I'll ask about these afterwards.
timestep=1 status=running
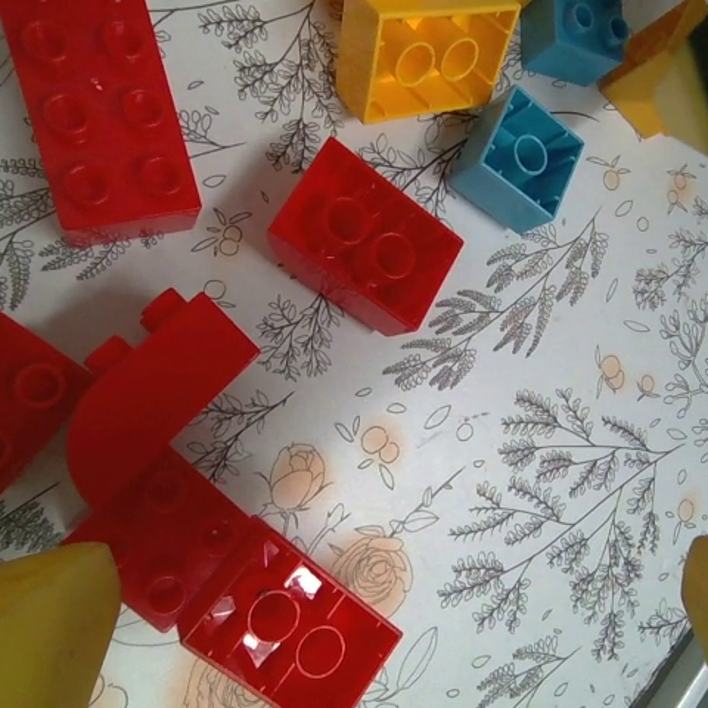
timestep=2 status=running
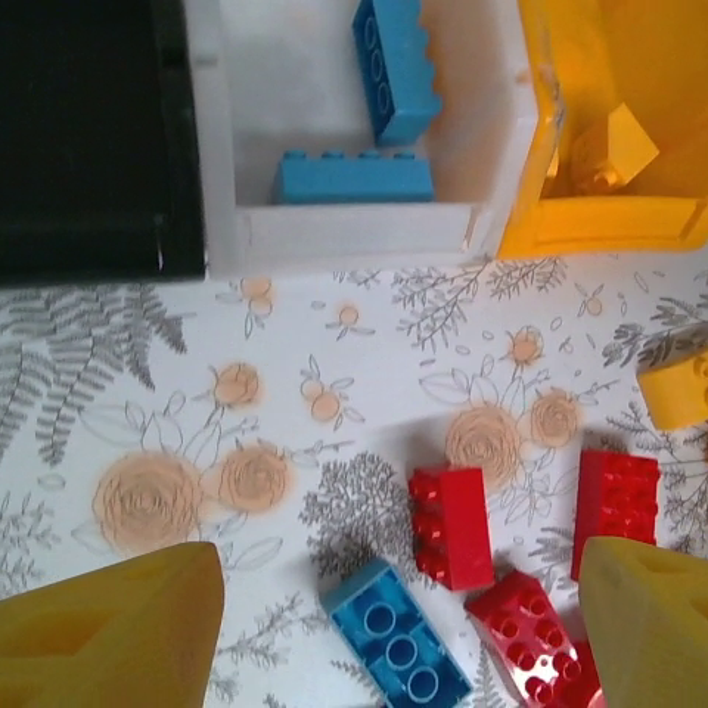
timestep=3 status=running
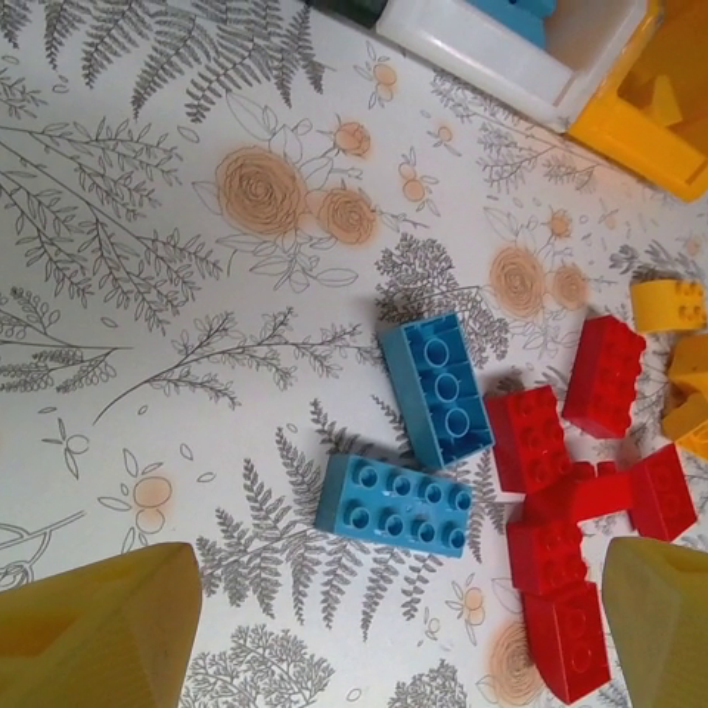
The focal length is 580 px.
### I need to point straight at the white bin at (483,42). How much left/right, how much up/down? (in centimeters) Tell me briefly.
The move is 4.1cm right and 8.7cm up.

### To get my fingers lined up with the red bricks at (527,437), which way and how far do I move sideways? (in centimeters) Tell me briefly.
Looks like 6.2cm right.

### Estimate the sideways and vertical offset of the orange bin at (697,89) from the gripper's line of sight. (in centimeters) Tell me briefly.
Shift 20.1cm right and 6.6cm up.

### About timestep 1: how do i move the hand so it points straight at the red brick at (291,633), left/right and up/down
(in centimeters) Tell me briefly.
Move 2.6cm left and 5.1cm down to align with the red brick at (291,633).

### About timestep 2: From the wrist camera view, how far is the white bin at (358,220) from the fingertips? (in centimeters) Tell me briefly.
Close to 15.6cm.

